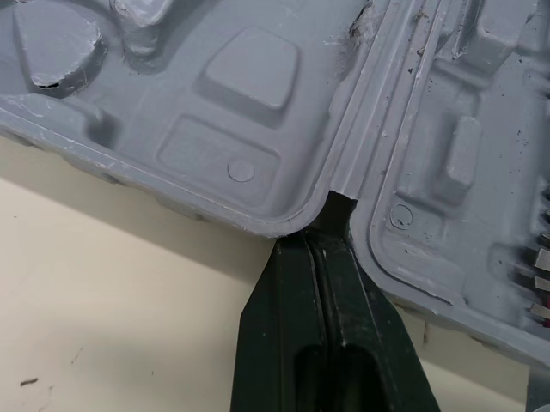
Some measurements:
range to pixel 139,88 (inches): 4
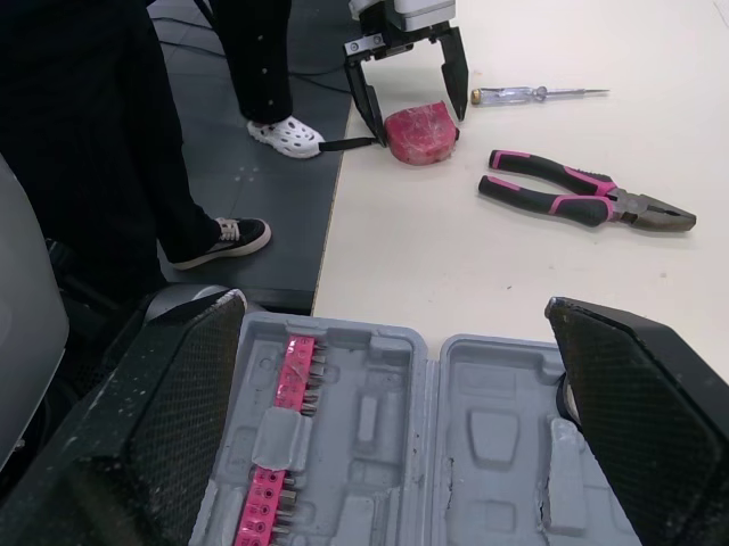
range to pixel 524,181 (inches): 14
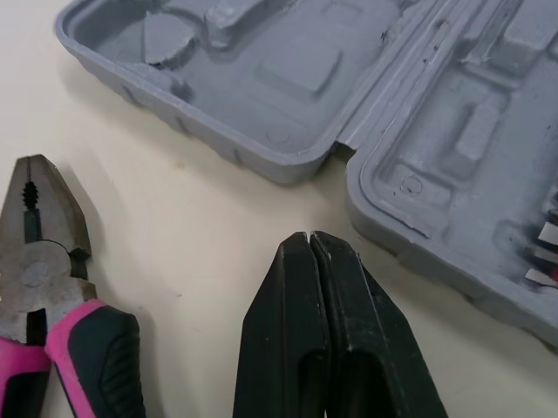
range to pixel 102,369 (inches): 3
